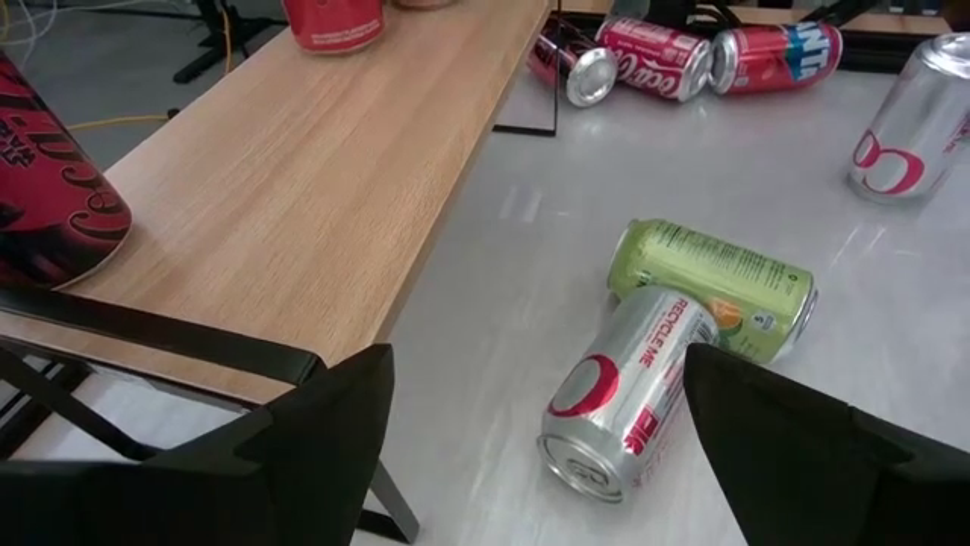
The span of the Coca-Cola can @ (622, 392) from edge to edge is 5.3 cm.
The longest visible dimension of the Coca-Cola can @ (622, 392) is 12.7 cm.
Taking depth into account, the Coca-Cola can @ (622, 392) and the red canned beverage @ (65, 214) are 25.8 cm apart.
